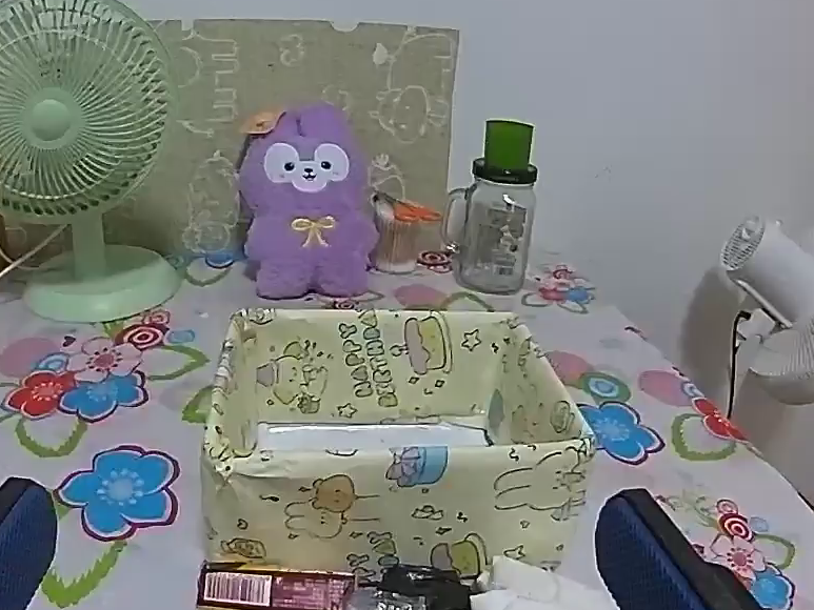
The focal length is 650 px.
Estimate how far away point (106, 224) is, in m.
0.765
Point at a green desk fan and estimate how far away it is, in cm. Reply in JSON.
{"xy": [51, 87], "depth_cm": 48.2}
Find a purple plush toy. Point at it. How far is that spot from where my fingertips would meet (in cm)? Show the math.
Where the fingertips would meet: at (322, 467), depth ≈ 13.1 cm
Purple plush toy: at (302, 174), depth ≈ 67.3 cm
Forward = object depth − fingertip depth = 67.3 − 13.1 = 54.2 cm
Right of the fingertips ≈ -2.2 cm
Down from the fingertips ≈ -16.6 cm
Total distance = √(forward² + right² + down²) = √(54.2² + (-2.2)² + (-16.6)²) = 56.7 cm
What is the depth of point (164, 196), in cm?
76.1
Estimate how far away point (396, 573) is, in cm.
31.5
